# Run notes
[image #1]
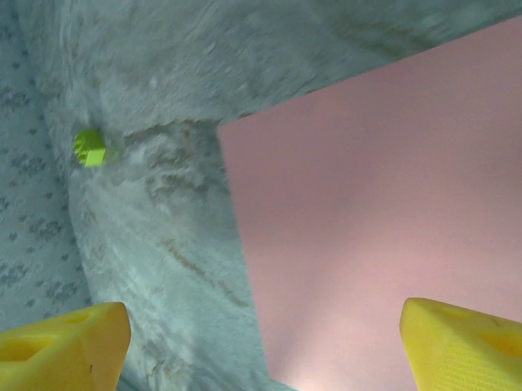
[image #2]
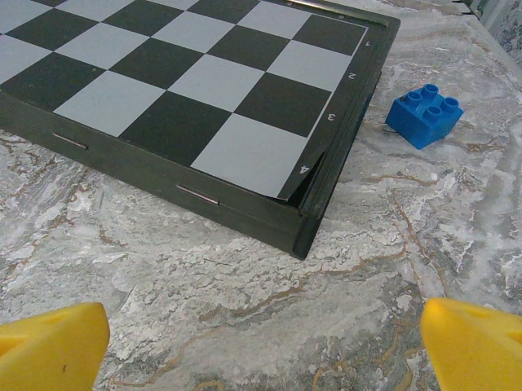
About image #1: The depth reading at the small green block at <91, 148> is 37 cm.
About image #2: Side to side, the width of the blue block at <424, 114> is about 4 cm.
